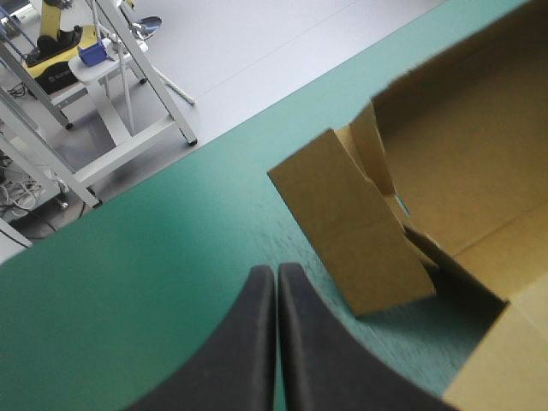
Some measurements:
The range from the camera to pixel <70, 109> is 271 cm.
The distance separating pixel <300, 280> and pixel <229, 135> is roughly 65 cm.
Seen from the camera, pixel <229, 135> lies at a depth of 74 cm.
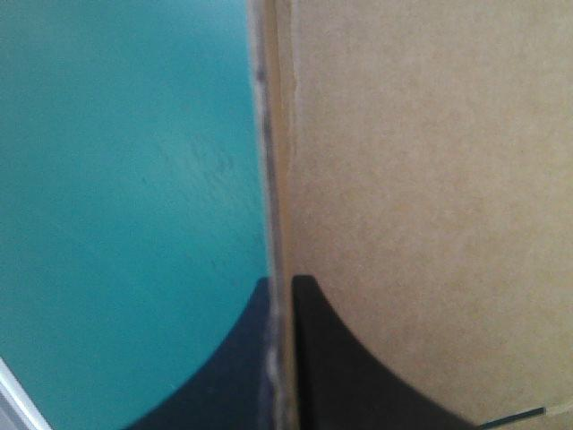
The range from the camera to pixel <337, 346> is 8 cm.
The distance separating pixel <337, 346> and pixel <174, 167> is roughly 27 cm.
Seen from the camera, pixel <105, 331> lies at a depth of 39 cm.
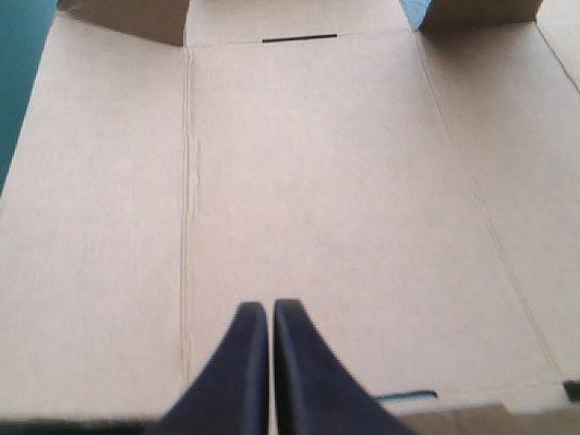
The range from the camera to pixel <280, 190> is 35 cm.
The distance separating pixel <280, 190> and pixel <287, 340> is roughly 25 cm.
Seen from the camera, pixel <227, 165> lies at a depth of 36 cm.
